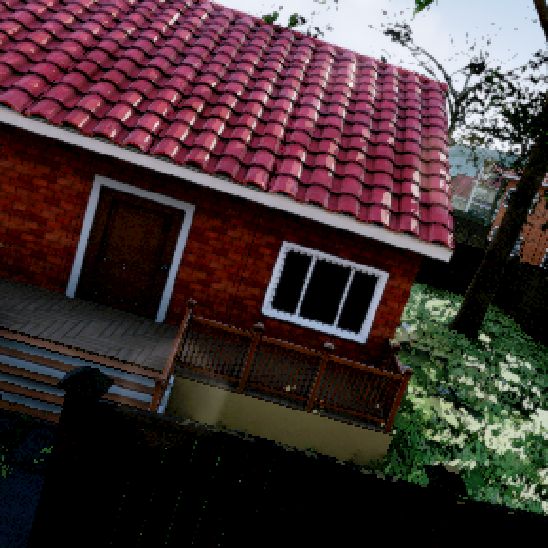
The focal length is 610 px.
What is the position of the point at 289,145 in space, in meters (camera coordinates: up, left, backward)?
(2.36, -0.32, -11.07)

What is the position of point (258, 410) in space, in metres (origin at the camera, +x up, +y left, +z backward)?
(-2.09, 0.19, -9.44)

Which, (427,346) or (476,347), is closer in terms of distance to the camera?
(427,346)

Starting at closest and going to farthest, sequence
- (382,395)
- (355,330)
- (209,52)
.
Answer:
(382,395) → (355,330) → (209,52)

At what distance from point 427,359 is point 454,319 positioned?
456cm

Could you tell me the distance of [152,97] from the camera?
36.4ft

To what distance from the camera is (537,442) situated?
13031 millimetres

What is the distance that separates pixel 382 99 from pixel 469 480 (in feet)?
26.5

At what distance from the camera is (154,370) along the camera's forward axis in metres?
9.37

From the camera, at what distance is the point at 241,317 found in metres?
11.2

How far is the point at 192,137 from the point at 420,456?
6.91 meters

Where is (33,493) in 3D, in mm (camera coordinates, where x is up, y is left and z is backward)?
(-2482, 2681, -7216)

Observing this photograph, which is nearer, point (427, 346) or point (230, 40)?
point (230, 40)

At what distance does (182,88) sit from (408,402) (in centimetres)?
776

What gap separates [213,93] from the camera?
11.7 m

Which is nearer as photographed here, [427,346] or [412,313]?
[427,346]

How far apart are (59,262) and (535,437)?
35.0 ft

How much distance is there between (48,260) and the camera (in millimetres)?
11142

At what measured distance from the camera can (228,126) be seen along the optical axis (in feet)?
36.4

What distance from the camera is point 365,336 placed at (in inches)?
440

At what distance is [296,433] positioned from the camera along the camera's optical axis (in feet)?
31.2

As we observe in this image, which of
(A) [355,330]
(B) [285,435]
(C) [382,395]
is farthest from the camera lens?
(A) [355,330]

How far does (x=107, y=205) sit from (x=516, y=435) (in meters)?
9.66
